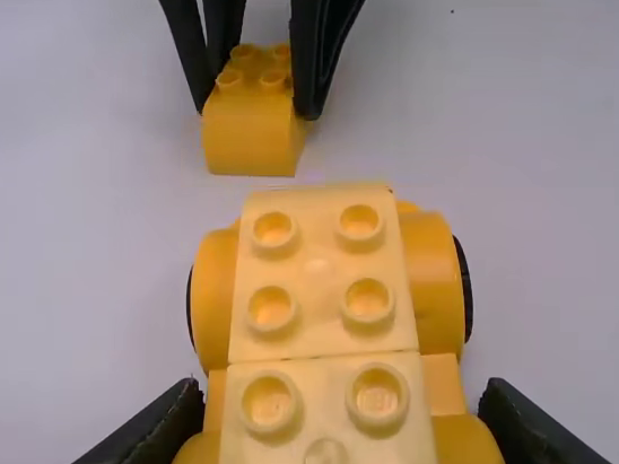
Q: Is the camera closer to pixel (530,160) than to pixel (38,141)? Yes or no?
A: Yes.
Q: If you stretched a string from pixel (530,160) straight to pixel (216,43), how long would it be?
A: 11.9 centimeters.
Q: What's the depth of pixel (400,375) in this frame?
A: 6.5 centimeters.
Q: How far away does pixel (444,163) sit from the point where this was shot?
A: 14.8 centimeters.
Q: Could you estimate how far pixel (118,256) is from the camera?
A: 14.9 centimeters.
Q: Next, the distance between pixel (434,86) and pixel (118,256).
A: 13.2 centimeters.
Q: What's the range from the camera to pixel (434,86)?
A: 17.3 centimeters.
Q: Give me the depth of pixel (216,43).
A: 16.6 centimeters.
